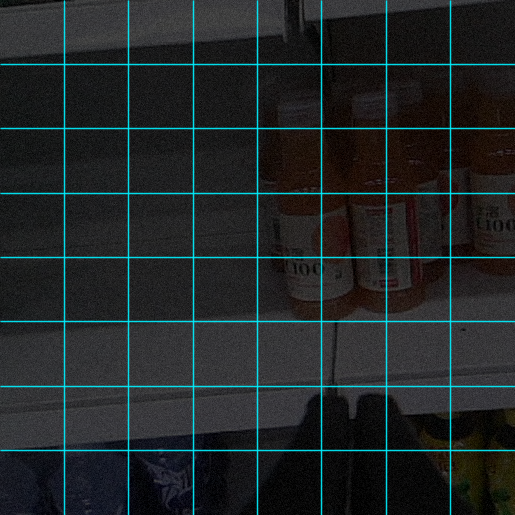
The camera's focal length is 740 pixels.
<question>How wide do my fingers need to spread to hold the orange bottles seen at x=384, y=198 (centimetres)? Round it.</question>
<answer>That'd be about 6 cm.</answer>
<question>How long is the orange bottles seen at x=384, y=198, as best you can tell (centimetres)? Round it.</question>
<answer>Estimated 20 cm.</answer>
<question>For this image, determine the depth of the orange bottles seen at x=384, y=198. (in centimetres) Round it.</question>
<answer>It's roughly 65 cm from the lens.</answer>
